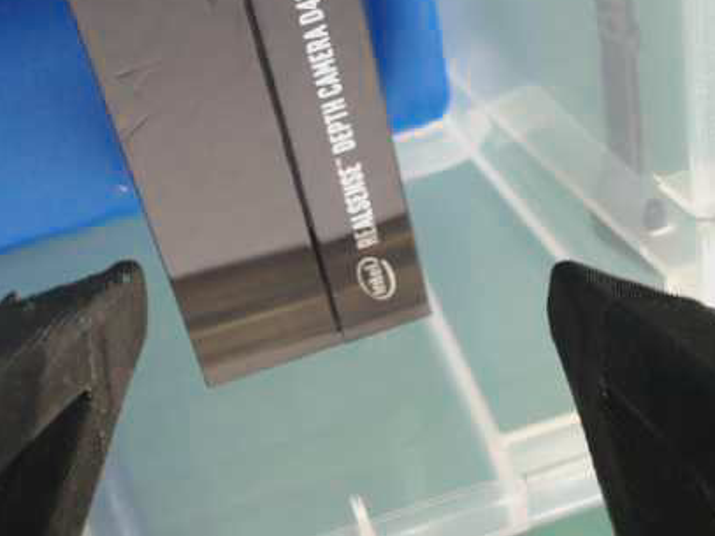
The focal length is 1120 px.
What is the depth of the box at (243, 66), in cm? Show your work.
Real size ≈ 5.2 cm
Edges: (108, 111), (368, 25)
Size in the image = sqrt((368 - 108)^2 + (111 - 25)^2) = 274 px
Distance from the camera = focal length * real size / size in the image = 1120 * 5.2 / 274 = 21.3 cm
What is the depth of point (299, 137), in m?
0.221
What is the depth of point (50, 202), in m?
0.310
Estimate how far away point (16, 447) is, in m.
0.119
